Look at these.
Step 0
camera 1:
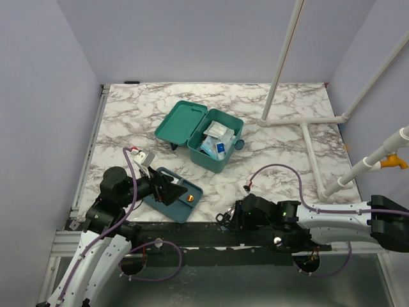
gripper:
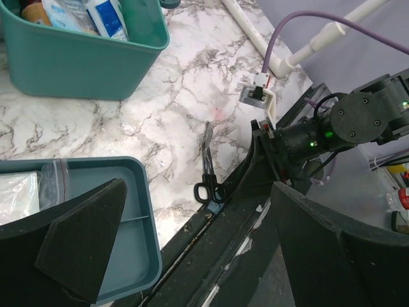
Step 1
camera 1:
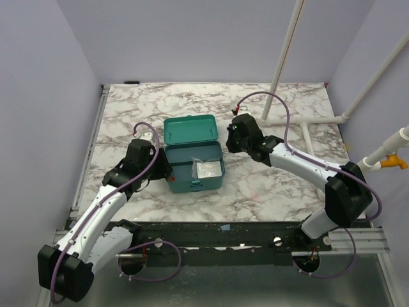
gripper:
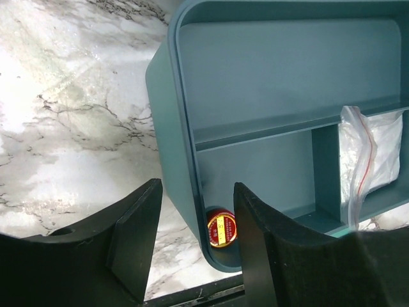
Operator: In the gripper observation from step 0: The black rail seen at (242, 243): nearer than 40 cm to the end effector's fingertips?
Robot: Yes
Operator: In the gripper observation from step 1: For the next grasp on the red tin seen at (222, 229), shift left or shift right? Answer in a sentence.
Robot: Relative to the end effector, the red tin seen at (222, 229) falls on the right.
